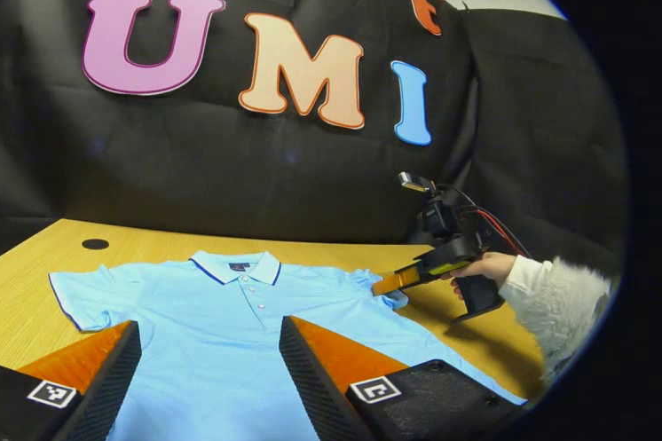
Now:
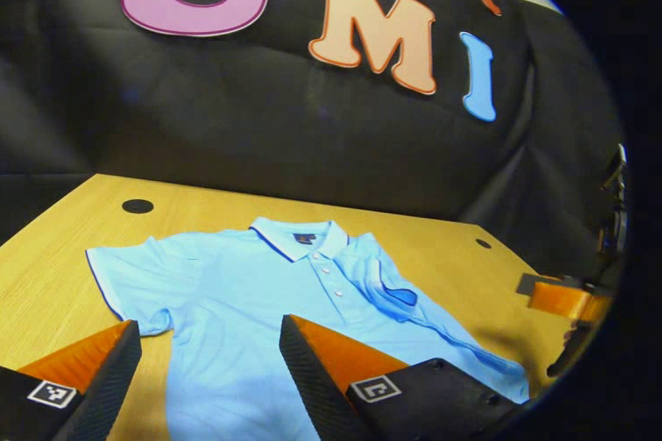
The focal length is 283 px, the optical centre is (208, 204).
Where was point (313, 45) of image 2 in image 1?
[243, 96]
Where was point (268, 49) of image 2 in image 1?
[203, 103]
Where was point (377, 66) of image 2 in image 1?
[303, 109]
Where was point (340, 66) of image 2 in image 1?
[268, 113]
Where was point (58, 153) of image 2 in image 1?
[28, 199]
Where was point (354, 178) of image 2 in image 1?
[290, 213]
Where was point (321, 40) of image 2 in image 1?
[250, 90]
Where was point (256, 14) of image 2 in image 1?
[192, 72]
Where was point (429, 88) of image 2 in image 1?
[357, 122]
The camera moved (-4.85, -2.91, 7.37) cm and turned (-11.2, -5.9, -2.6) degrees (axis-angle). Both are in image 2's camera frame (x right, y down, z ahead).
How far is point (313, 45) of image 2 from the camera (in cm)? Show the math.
Match in image 1: (243, 96)
Lens distortion: too large to triangulate
Estimated depth ≈ 41.7 cm
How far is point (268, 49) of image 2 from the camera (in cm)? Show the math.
Match in image 1: (203, 103)
Lens distortion: too large to triangulate
Estimated depth ≈ 43.1 cm
